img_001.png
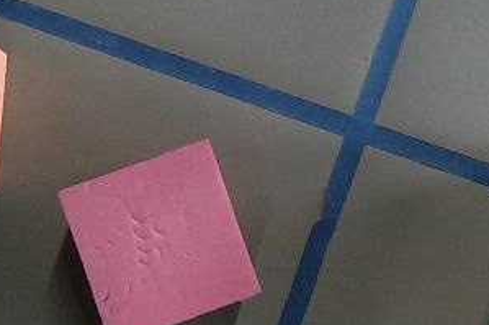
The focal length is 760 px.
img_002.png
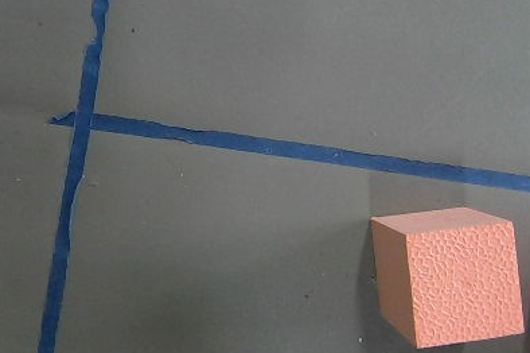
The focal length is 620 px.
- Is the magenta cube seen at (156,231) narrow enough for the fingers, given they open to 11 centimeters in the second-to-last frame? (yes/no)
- Yes.
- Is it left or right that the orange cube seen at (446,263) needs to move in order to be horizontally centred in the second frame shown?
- Left.
